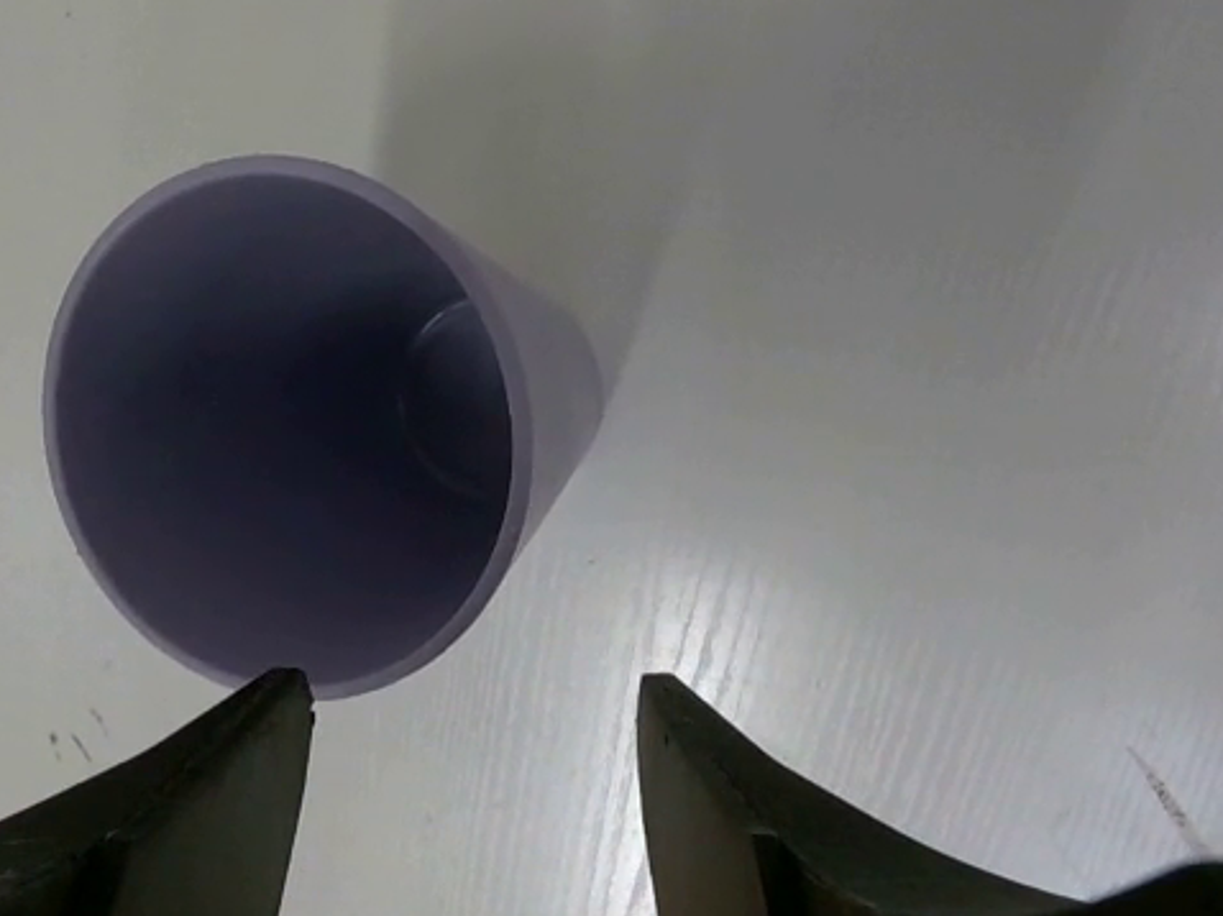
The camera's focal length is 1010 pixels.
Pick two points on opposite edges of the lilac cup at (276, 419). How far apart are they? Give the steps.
Actual size: about 8.5 cm
Opposite edges: (69, 279), (505, 575)
Size in the image = sqrt((505 - 69)^2 + (575 - 279)^2) = 527 px
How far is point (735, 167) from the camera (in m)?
0.253
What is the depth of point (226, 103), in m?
0.286
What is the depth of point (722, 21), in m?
0.247
